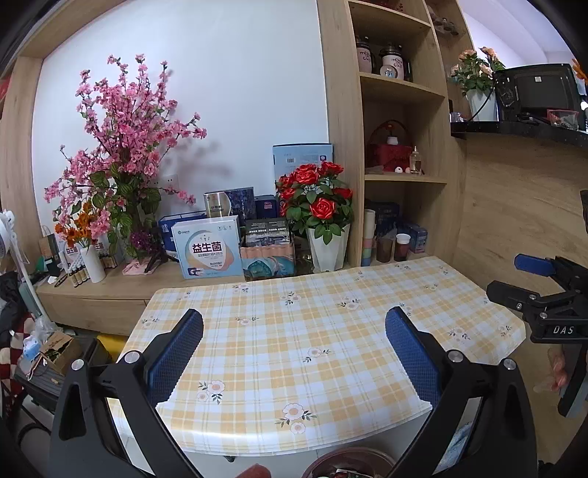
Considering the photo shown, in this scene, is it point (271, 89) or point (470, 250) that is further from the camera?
point (271, 89)

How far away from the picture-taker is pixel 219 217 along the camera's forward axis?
0.911 meters

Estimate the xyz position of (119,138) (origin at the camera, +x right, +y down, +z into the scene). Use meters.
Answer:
(-0.699, -0.428, 0.642)

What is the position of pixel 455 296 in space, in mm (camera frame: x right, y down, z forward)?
(556, 178, 612)

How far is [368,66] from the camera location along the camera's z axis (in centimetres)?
72.8

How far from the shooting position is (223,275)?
0.901m

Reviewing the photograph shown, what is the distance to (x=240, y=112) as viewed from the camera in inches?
36.57

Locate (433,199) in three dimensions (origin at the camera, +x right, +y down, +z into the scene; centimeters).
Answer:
(64.8, -20.5, 88.4)

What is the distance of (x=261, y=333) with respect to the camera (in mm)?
559

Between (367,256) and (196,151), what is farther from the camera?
(196,151)

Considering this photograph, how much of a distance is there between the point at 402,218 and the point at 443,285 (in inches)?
20.83

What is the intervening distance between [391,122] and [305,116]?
0.422 m

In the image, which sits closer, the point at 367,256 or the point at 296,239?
the point at 367,256

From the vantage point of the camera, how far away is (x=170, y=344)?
0.078 metres

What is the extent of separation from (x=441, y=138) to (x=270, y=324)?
3.219ft

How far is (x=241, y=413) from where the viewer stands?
1.111ft

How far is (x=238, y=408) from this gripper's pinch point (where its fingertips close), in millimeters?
376

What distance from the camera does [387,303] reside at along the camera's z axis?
636 mm

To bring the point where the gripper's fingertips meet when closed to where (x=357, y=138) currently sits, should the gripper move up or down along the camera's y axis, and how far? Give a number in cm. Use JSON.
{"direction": "up", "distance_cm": 39.7}

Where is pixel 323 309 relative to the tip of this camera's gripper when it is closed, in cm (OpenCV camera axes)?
(9.1, 15.5, 51.3)

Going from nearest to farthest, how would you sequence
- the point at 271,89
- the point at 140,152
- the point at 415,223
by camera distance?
the point at 140,152
the point at 271,89
the point at 415,223

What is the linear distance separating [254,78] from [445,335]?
4.148ft

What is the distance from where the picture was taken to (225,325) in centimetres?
58.7

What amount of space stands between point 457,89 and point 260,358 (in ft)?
4.432

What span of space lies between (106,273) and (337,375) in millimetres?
1261

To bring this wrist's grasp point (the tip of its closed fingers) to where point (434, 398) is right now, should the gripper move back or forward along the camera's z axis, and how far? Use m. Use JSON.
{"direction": "back", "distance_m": 0.074}

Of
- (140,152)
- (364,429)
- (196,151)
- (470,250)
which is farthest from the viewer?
(196,151)
